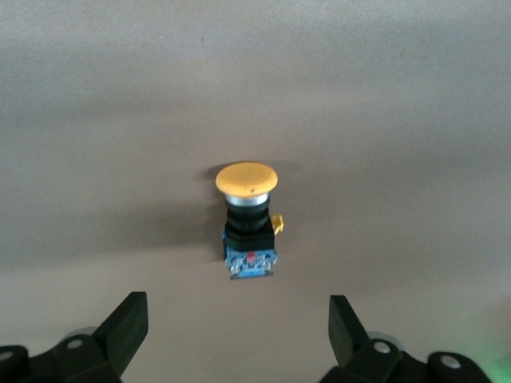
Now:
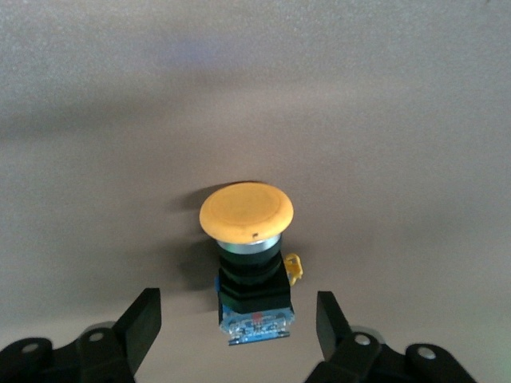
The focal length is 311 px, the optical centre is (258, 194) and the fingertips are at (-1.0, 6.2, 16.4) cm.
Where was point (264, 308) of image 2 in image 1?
[256, 248]
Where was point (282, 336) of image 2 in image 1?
[268, 274]
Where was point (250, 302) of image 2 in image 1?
[247, 243]
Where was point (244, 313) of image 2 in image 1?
[242, 251]
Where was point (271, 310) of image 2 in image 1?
[261, 251]
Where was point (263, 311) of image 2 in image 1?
[255, 251]
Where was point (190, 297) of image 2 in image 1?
[202, 247]
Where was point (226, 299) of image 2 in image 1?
[229, 241]
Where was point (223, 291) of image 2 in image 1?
[228, 236]
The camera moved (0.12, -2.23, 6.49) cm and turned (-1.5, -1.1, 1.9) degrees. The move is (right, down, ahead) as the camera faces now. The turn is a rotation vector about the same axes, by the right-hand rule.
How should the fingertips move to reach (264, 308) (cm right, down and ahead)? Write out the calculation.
Match in image 1: (256, 248)
Lens distortion: small
Without the rotation = (256, 248) rotated by (1.5, 1.1, -1.9) degrees = (264, 240)
Shift in y = 240 − 308 = -68 px
Pixels from centre = 240 − 194 = 46 px
Depth = (focal length × move down − pixels from centre × move ahead) / shift = (311 × (-2.23) − 46 × 6.49) / (-68) = (-693.53 − 298.54) / (-68) = -992.07 / (-68) = 14.6 cm
Right of the camera = (x − centre x) × depth / focal length = (264 − 258) × 14.6 / 311 = 0.3 cm
Down from the camera = (y − centre y) × depth / focal length = (308 − 194) × 14.6 / 311 = 5.4 cm
Offset = (right, down, depth) − fingertips = (0.3, 5.4, 14.6) − (-1.0, 6.2, 16.4) = (1.3, -0.8, -1.8) cm
Between the fingers? yes
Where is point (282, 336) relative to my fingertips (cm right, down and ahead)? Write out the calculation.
Match in image 1: (268, 274)
Lens distortion: small
Without the rotation = (268, 274) rotated by (1.5, 1.1, -1.9) degrees = (276, 265)
Shift in y = 265 − 336 = -71 px
Pixels from centre = 265 − 194 = 71 px
Depth = (focal length × move down − pixels from centre × move ahead) / shift = (311 × (-2.23) − 71 × 6.49) / (-71) = (-693.53 − 460.79) / (-71) = -1154.32 / (-71) = 16.3 cm
Right of the camera = (x − centre x) × depth / focal length = (282 − 258) × 16.3 / 311 = 1.3 cm
Down from the camera = (y − centre y) × depth / focal length = (336 − 194) × 16.3 / 311 = 7.4 cm
Offset = (right, down, depth) − fingertips = (1.3, 7.4, 16.3) − (-1.0, 6.2, 16.4) = (2.3, 1.2, -0.1) cm
Between the fingers? maybe
